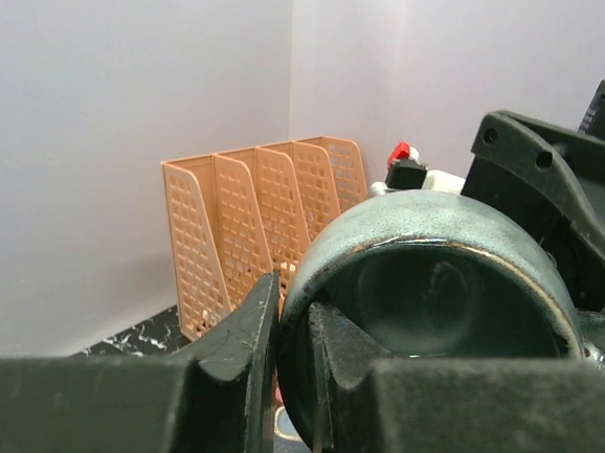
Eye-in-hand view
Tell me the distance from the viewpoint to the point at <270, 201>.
About 66.4 cm from the camera.
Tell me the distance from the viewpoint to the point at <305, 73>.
About 80.1 cm from the camera.
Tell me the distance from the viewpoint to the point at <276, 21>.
About 76.3 cm from the camera.
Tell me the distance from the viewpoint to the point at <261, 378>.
About 8.5 cm from the camera.
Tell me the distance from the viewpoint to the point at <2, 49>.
About 48.0 cm from the camera.
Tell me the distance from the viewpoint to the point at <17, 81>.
About 49.7 cm from the camera.
